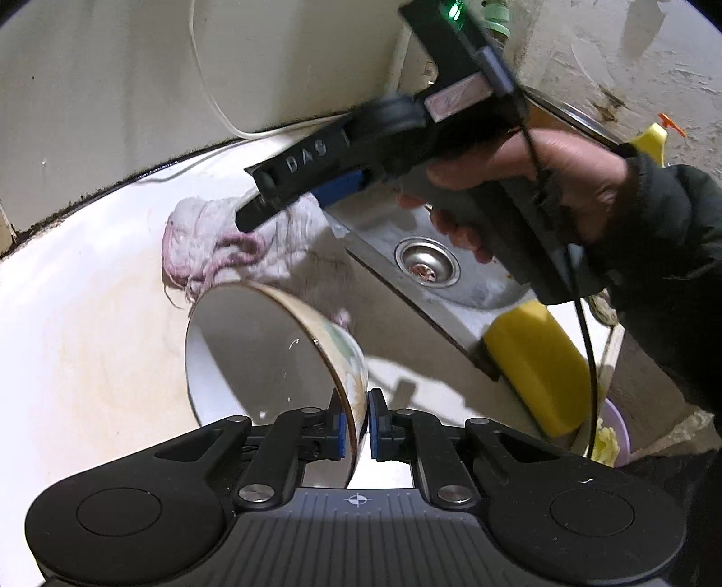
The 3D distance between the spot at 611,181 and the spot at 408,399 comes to 19.4 centimetres.
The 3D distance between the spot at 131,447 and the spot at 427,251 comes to 51.5 centimetres.
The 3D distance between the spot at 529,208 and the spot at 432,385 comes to 15.1 centimetres.
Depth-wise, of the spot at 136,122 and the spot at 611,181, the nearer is the spot at 611,181.
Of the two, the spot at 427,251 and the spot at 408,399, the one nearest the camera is the spot at 408,399.
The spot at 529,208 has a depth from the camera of 14.7 centimetres.
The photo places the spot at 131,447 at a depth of 17.6 centimetres.
